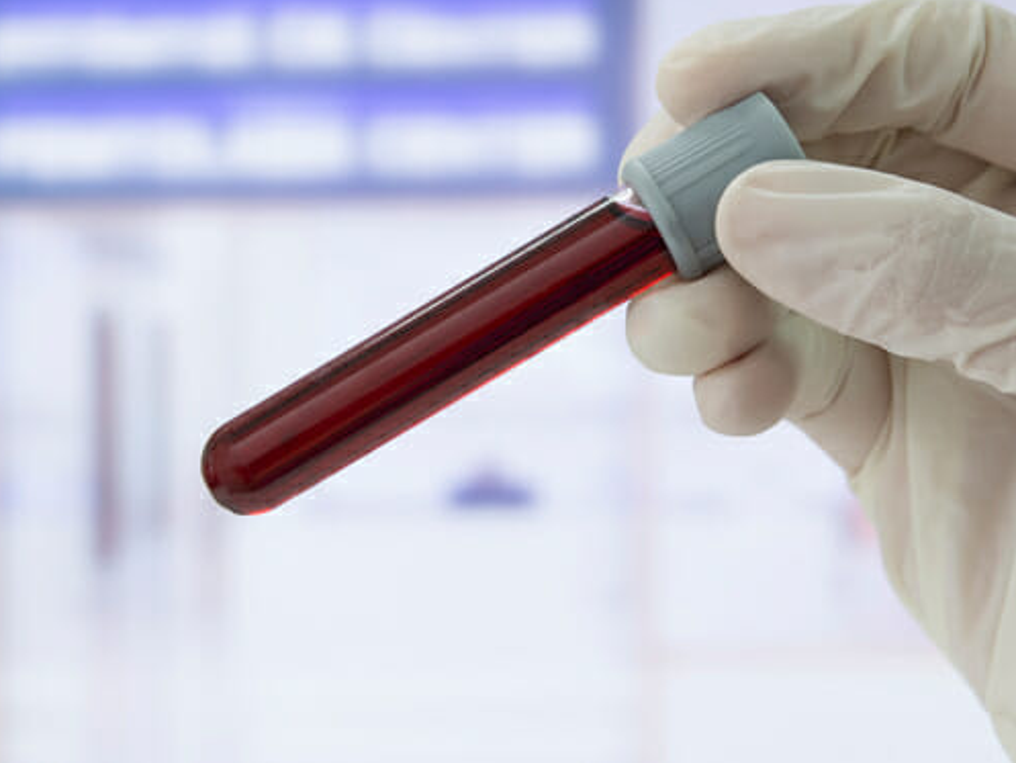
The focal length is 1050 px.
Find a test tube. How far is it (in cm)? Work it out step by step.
Position in the image: (497, 316)
Edge pixels: (215, 496), (788, 127)
Size in the image = √((788 − 215)² + (496 − 127)²) = 682 px
Physical size ≈ 7.6 cm
Distance = focal length × physical size ÷ size in the image = 1050 × 7.6 ÷ 682 = 11.7 cm
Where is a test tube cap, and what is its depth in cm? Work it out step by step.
Position in the image: (706, 174)
Edge pixels: (659, 234), (767, 99)
Size in the image = √((767 − 659)² + (234 − 99)²) = 173 px
Physical size ≈ 2.1 cm
Distance = focal length × physical size ÷ size in the image = 1050 × 2.1 ÷ 173 = 12.7 cm
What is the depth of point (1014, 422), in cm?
15.3
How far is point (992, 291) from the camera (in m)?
0.120
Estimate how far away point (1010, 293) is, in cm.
12.0
